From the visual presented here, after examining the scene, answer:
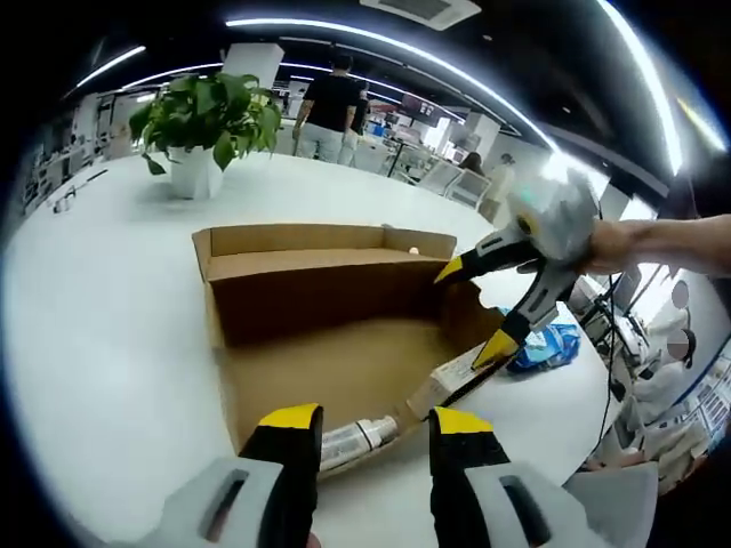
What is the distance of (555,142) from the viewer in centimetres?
290.6

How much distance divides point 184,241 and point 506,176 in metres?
3.495

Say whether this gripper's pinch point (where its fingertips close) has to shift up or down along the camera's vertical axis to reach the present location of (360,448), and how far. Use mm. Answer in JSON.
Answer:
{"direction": "down", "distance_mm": 66}

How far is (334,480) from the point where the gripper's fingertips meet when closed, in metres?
0.113

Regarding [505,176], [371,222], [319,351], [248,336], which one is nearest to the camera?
[248,336]

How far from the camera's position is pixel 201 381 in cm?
17.2

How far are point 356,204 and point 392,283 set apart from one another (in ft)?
1.312

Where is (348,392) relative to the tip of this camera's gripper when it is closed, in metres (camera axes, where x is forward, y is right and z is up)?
(0.098, -0.025, -0.044)

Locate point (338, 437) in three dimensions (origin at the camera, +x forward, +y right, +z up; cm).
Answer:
(16.0, -2.9, -10.8)

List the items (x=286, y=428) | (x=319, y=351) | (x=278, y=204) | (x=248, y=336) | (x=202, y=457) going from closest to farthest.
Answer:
(x=286, y=428) → (x=202, y=457) → (x=248, y=336) → (x=319, y=351) → (x=278, y=204)

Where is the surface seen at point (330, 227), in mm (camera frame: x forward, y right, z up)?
(358, -71, 106)

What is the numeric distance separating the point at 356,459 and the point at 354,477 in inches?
1.25

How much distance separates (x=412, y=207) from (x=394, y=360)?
2.030 feet

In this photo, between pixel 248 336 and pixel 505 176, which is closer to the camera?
pixel 248 336

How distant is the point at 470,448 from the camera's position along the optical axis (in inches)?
2.67

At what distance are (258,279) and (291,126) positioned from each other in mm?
2995

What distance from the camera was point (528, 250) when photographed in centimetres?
21.0

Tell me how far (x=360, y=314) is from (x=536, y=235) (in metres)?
0.211

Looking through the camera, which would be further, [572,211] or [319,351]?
[319,351]

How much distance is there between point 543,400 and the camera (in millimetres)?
299

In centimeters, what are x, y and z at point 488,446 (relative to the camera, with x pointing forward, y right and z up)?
(6.7, 4.0, -5.4)

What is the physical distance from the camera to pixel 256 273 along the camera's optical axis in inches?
6.95

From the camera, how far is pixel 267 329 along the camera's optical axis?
223 millimetres

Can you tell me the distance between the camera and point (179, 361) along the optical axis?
0.174 m

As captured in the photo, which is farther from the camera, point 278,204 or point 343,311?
point 278,204

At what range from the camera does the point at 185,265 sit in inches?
10.26

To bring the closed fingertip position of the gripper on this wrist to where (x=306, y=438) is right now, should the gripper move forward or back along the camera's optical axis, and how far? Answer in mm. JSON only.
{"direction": "back", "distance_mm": 56}
